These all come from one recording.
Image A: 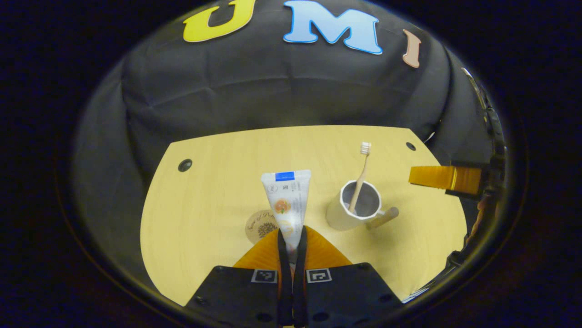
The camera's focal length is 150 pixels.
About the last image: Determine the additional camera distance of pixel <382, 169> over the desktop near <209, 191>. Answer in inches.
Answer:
~2.5 inches.
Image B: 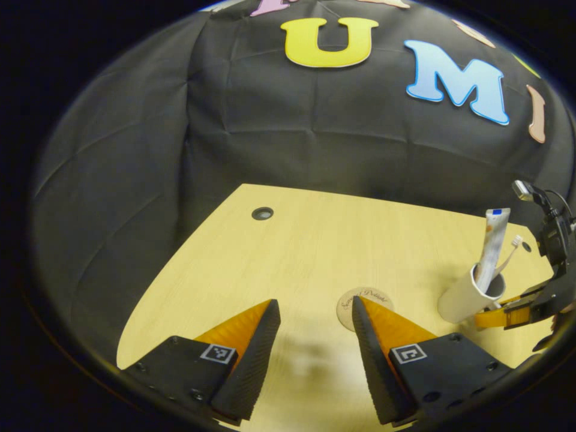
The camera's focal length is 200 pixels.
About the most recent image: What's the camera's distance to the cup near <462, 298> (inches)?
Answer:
~6.1 inches.
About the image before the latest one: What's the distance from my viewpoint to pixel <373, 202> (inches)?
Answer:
~9.0 inches.
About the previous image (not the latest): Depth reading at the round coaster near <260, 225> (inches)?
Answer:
~11.0 inches.
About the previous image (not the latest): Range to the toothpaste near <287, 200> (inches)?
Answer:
~4.4 inches.
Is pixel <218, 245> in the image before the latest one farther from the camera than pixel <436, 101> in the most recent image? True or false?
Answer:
False.
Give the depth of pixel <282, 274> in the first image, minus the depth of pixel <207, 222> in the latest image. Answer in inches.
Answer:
-15.3 inches.
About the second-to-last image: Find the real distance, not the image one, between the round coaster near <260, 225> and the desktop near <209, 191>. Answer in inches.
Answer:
~6.7 inches.
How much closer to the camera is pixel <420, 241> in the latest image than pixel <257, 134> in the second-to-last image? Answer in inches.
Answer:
6.0 inches.
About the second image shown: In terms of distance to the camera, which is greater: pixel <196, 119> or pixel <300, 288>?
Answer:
Pixel <196, 119>.
